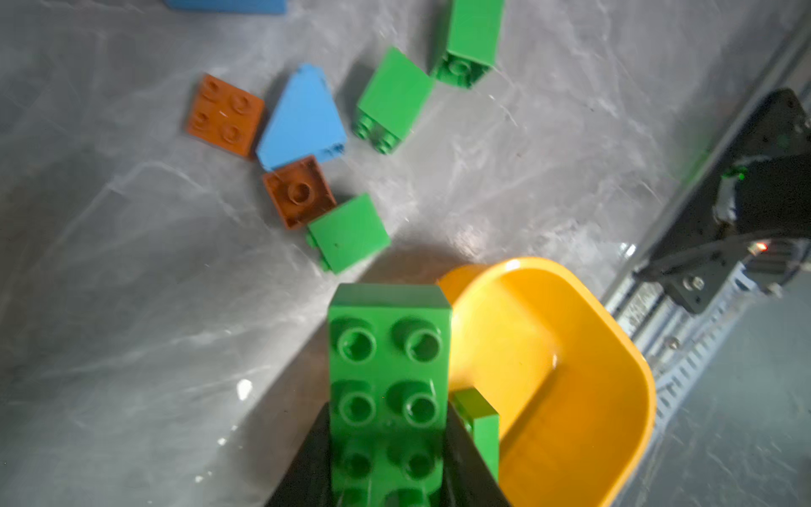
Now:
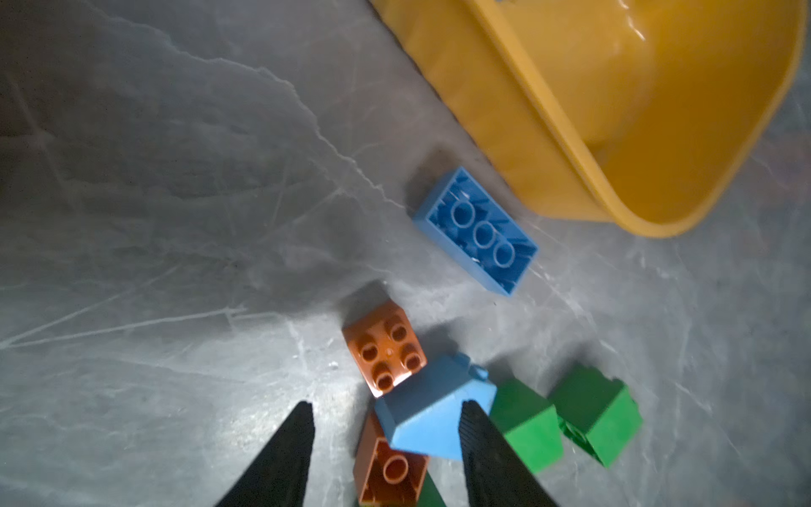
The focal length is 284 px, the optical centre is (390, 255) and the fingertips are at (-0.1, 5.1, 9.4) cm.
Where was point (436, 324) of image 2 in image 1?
[272, 80]
